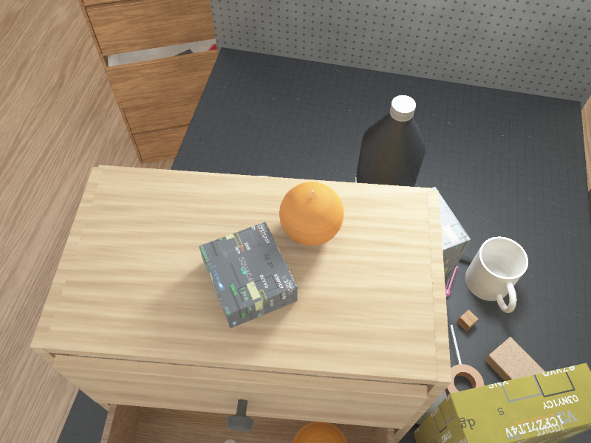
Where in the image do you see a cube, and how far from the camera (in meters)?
(467, 320), 0.844 meters

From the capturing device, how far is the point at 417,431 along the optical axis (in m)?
0.751

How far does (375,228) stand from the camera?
1.899 ft

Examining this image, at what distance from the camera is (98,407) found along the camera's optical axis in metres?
0.792

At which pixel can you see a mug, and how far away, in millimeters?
(501, 263), 904 millimeters

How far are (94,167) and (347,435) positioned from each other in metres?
0.486

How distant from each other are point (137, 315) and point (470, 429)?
0.362m

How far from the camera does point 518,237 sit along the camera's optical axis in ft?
3.105

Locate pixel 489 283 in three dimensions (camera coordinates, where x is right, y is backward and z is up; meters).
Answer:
(0.297, -0.840, -0.094)

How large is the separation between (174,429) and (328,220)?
1.391 ft

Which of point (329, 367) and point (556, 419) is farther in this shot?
point (556, 419)

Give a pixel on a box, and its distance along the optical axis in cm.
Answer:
(248, 274), 51.3 cm

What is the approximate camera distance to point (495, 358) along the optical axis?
0.810 m

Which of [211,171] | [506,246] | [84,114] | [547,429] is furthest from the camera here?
[84,114]

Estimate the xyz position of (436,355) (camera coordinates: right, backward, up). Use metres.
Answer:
(0.130, -0.507, -0.124)

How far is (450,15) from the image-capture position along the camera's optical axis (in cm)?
101.5

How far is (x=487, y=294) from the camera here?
867 mm

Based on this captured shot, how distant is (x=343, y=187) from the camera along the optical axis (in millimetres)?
606

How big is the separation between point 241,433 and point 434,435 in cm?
26.2

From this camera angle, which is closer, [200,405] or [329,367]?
[329,367]
